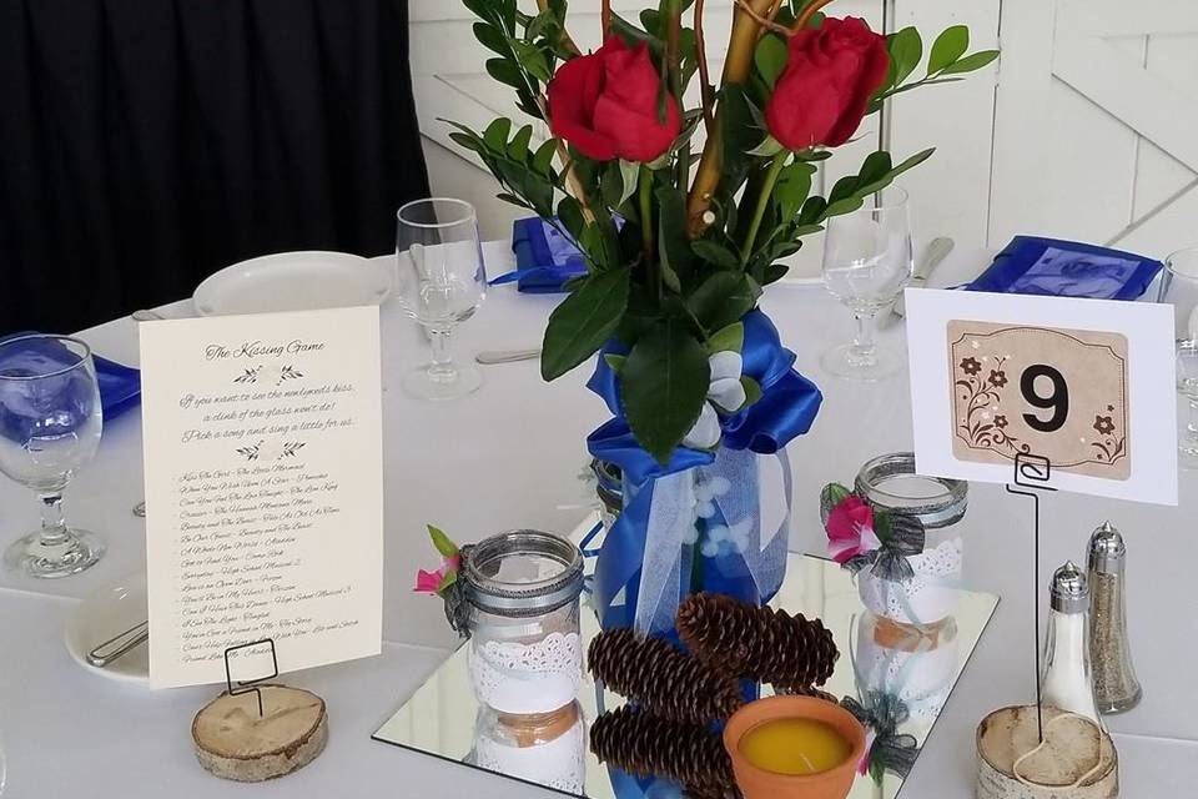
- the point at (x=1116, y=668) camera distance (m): 1.37
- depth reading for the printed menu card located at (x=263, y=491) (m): 1.38
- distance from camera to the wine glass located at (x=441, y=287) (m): 1.78
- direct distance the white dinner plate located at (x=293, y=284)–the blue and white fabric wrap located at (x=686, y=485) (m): 0.70
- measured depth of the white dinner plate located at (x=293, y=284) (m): 1.99
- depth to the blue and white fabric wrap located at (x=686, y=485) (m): 1.39
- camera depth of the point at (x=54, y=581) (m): 1.56
